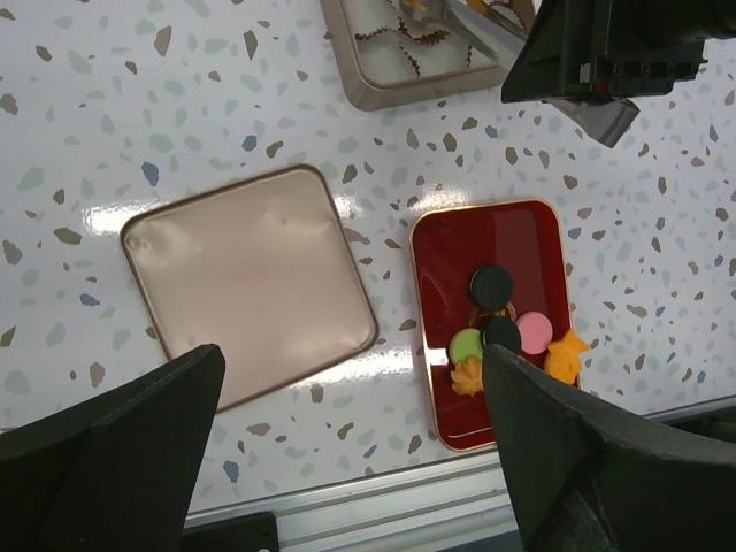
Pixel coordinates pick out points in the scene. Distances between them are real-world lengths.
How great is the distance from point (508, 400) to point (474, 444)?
0.357 metres

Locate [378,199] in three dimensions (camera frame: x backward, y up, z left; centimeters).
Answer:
(-43.8, 7.8, -0.3)

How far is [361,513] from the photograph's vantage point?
0.434m

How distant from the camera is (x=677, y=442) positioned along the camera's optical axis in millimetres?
70

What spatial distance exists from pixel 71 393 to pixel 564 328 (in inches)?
18.41

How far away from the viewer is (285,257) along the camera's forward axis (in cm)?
41.4

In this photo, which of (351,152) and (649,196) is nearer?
(351,152)

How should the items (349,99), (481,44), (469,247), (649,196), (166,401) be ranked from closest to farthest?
1. (166,401)
2. (481,44)
3. (349,99)
4. (469,247)
5. (649,196)

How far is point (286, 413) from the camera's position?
0.417m

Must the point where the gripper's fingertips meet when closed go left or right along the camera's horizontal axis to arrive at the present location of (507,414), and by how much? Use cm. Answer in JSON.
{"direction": "right", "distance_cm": 4.4}

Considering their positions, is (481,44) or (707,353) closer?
(481,44)

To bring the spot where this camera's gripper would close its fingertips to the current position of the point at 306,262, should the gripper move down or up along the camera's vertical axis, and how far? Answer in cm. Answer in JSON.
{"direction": "up", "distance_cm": 4.0}

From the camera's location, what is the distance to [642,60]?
23.2 cm

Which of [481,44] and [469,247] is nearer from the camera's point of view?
[481,44]

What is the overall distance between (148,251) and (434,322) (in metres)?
0.271

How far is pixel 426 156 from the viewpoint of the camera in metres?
0.450

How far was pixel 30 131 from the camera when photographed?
36.2cm

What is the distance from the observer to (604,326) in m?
0.507

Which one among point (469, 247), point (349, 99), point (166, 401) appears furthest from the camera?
point (469, 247)

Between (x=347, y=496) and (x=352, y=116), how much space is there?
1.200 ft

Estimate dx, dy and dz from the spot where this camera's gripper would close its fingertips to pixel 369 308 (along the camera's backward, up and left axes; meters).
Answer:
(-0.284, -0.004, -0.003)

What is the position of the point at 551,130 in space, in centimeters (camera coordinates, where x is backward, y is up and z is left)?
(-48.7, 16.3, -19.2)

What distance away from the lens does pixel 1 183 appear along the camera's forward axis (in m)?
0.358

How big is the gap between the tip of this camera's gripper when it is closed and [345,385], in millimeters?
294

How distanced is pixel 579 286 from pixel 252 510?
16.00 inches

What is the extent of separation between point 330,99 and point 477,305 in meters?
0.247

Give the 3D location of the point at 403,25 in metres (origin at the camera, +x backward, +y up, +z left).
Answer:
(-0.421, 0.240, -0.026)
